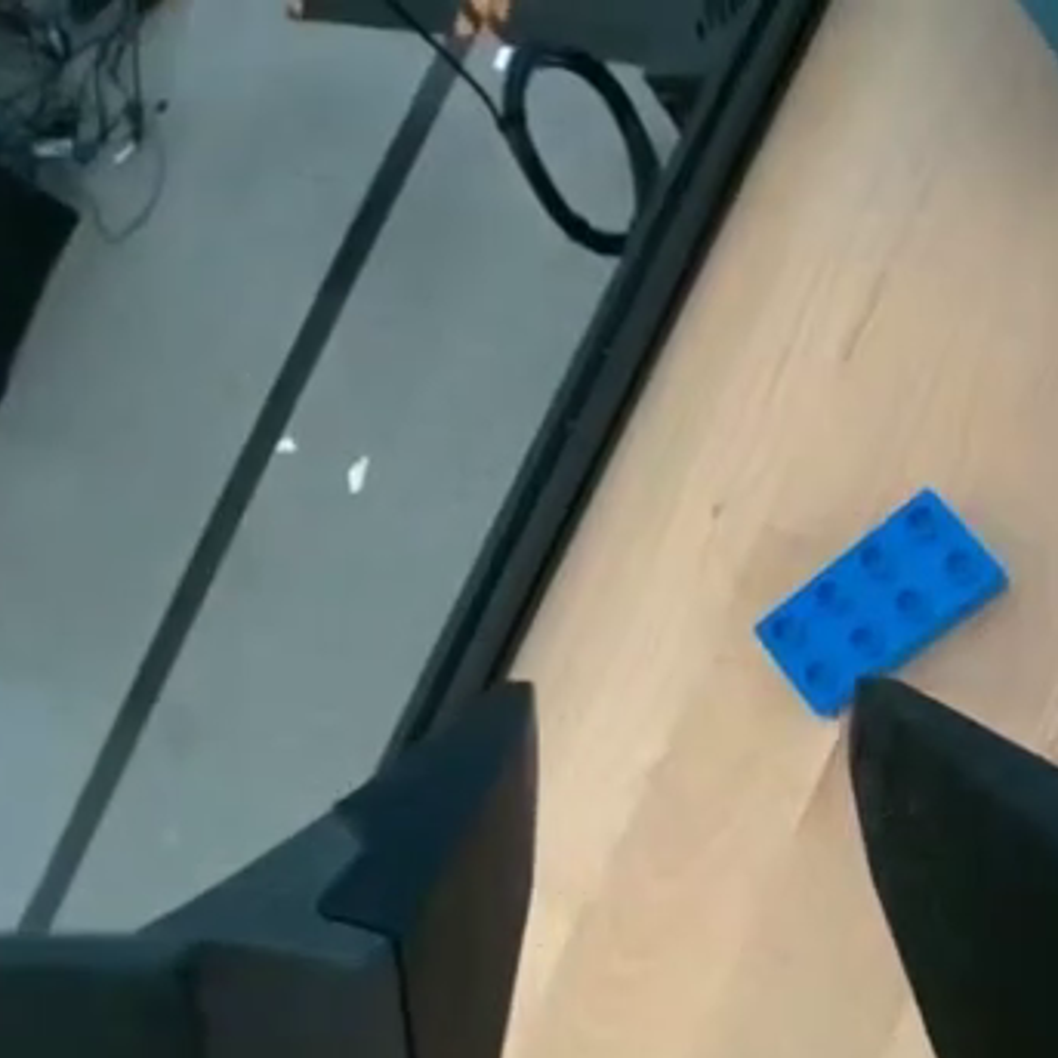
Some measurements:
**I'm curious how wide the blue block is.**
about 0.033m

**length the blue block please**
about 0.064m

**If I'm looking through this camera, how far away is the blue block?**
about 0.272m

